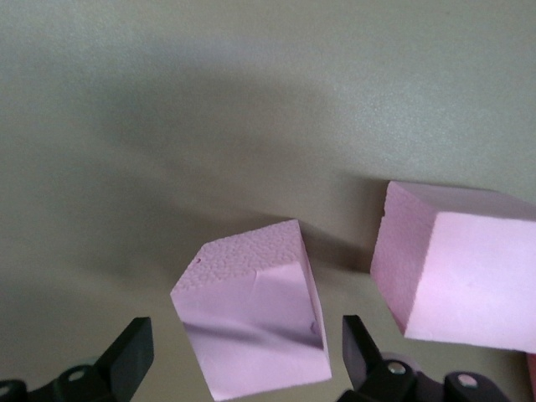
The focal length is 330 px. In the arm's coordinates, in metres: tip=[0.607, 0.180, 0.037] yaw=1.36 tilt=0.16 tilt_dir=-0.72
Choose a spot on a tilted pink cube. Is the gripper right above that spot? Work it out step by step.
Tilted pink cube: pixel (251, 322)
Where the gripper would land: (248, 320)
Error right in the image ≈ 0.005 m
Error up in the image ≈ 0.014 m
Image right, in the arm's axes = (cos(yaw), sin(yaw)) = (cos(1.36), sin(1.36)) = (0.209, 0.978)
Image up, in the arm's axes = (-sin(yaw), cos(yaw)) = (-0.978, 0.209)
Move = error right * image right + error up * image up = 0.005 * (0.209, 0.978) + 0.014 * (-0.978, 0.209) = (-0.013, 0.008) m
Target = tip + move = (0.607, 0.180) + (-0.013, 0.008) = (0.594, 0.188) m
Distance to move = sqrt((-0.013)^2 + 0.008^2) = 0.015 m
Lined up (within 0.02 m)? 0.015 < 0.02, so yes
